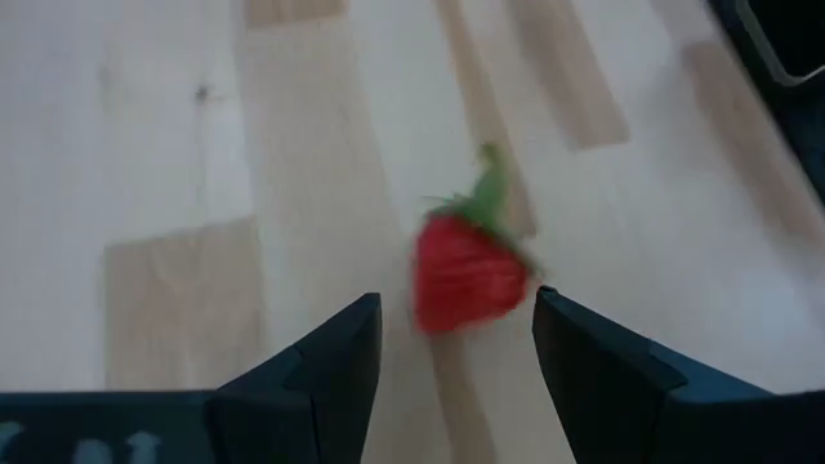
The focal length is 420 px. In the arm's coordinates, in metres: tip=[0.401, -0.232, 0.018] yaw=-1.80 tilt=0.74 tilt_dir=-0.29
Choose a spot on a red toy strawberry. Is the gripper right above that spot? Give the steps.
Red toy strawberry: pixel (473, 270)
Where the gripper would land: (454, 311)
Error right in the image ~ 0.005 m
Error up in the image ~ 0.010 m
Image right, in the arm's axes = (cos(yaw), sin(yaw)) = (cos(-1.80), sin(-1.80)) = (-0.227, -0.974)
Image up, in the arm's axes = (-sin(yaw), cos(yaw)) = (0.974, -0.227)
Move = error right * image right + error up * image up = 0.005 * (-0.227, -0.974) + 0.010 * (0.974, -0.227) = (0.009, -0.007) m
New position = tip + move = (0.401, -0.232) + (0.009, -0.007) = (0.410, -0.239) m
Length of the move = sqrt(0.009**2 + (-0.007)**2) = 0.011 m
Lined up (within 0.02 m)? 0.011 < 0.02, so yes
